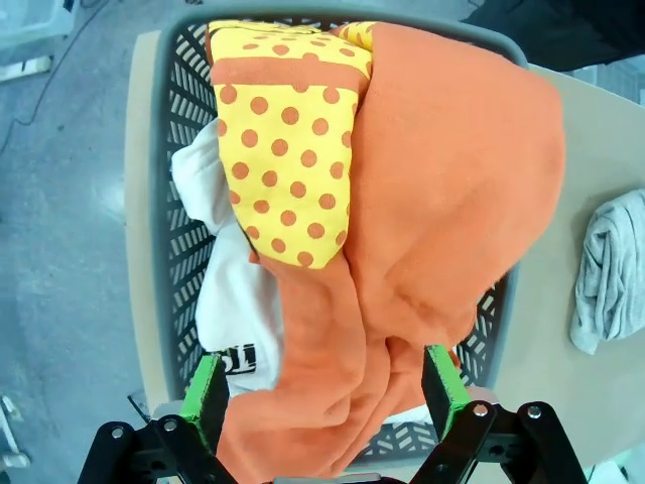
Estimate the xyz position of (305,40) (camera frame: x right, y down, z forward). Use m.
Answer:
(-0.007, -0.083, 0.133)

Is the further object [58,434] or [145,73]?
[58,434]

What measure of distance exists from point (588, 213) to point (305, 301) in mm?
358

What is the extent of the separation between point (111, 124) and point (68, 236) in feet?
1.50

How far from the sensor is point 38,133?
1.07m

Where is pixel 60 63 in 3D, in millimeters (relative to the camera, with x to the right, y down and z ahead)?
(-1015, -700, 1027)

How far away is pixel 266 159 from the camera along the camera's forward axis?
5.24 inches

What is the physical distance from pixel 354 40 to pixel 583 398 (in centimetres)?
53.8

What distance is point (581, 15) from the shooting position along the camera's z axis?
14.49 inches

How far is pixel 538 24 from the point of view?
1.522ft

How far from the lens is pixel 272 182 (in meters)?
0.14

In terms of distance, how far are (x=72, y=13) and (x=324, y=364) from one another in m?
1.56

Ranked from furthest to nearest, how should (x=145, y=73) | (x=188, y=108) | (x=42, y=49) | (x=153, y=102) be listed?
(x=42, y=49)
(x=145, y=73)
(x=188, y=108)
(x=153, y=102)

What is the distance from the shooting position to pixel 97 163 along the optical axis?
111.3cm

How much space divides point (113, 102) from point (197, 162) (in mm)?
1207

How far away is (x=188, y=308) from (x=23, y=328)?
63.65 inches

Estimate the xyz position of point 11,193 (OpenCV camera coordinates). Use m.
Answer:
(-1.283, -0.207, 1.100)

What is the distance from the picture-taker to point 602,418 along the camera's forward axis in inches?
16.05

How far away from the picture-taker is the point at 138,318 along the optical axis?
33.1 cm

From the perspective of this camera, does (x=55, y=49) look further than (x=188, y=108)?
Yes

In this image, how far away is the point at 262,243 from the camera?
14.9cm

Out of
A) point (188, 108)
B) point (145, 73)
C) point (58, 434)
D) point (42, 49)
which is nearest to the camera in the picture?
point (188, 108)

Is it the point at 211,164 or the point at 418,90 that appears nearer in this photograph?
the point at 418,90
